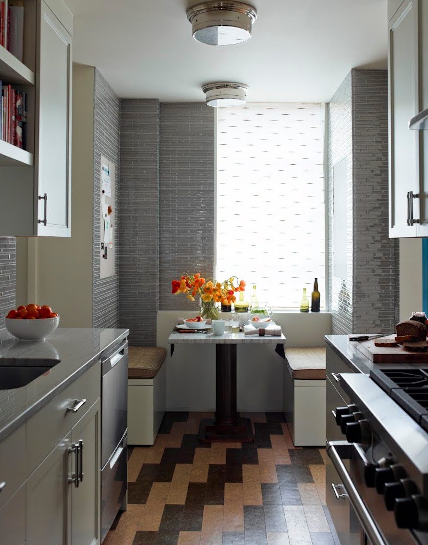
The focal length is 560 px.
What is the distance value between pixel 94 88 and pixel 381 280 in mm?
2532

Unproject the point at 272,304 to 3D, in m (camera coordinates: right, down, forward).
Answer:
(0.54, 0.29, 5.12)

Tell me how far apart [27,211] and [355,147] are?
2.58m

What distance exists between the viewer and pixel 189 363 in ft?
16.5

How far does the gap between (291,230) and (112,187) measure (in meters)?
1.64

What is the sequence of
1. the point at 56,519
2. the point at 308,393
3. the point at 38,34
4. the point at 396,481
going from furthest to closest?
the point at 308,393 > the point at 38,34 > the point at 56,519 > the point at 396,481

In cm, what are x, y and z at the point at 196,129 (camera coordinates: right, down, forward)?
(-16, -129, 509)

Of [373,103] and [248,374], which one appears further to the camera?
[248,374]

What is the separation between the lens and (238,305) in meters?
4.80

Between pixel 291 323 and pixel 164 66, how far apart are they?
93.2 inches

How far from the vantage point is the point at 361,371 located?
2153 mm

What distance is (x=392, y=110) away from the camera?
9.29 feet

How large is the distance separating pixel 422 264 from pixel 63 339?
2663 mm

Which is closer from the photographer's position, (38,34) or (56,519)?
(56,519)

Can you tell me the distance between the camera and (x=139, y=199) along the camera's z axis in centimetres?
499

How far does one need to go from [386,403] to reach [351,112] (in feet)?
9.82

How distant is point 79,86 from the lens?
4083 millimetres

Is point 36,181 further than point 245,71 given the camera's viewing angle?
No

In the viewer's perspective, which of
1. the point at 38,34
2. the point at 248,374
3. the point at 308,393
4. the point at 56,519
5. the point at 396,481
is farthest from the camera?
the point at 248,374

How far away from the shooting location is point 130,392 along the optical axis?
4049 millimetres

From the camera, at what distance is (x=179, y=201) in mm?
5088

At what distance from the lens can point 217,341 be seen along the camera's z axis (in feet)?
13.1

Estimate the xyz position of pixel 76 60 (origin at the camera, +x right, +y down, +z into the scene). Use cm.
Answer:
(-97, -149, 396)
